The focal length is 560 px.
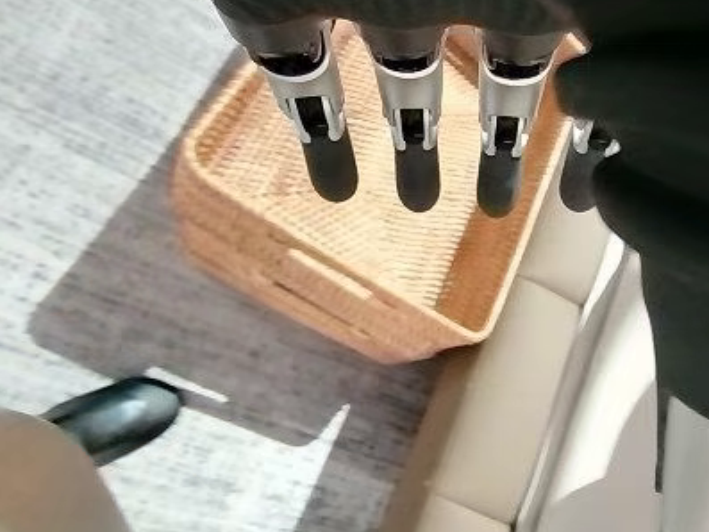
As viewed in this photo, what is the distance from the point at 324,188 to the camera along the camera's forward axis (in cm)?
18.5

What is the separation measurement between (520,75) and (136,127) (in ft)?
1.917

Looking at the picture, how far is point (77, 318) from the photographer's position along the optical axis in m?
0.589

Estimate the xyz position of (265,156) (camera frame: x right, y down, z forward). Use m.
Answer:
(-0.078, -0.099, 0.541)

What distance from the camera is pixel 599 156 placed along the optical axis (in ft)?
0.466

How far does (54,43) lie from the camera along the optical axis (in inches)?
25.36

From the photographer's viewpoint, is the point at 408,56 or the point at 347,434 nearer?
the point at 408,56

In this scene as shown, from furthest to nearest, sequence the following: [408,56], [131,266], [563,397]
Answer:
[131,266] → [563,397] → [408,56]

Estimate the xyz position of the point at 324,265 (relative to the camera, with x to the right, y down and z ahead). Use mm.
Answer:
(-23, 0, 456)

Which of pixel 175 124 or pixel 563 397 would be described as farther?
pixel 175 124

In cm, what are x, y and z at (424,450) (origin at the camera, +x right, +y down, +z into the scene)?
(6.3, 16.9, 48.9)

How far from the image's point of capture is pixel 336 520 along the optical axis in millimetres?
610

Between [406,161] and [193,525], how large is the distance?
524 millimetres

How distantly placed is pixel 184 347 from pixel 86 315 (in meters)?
0.092

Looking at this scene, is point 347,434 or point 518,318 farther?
point 347,434

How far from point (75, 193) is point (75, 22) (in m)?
0.184

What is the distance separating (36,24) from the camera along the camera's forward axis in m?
0.644

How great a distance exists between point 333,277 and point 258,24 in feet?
1.187

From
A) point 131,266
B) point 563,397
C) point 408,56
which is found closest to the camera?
point 408,56

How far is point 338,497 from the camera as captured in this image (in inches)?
24.29

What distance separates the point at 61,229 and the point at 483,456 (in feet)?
1.513

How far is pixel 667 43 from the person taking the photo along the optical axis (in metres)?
0.050

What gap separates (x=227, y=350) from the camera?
62.0 centimetres
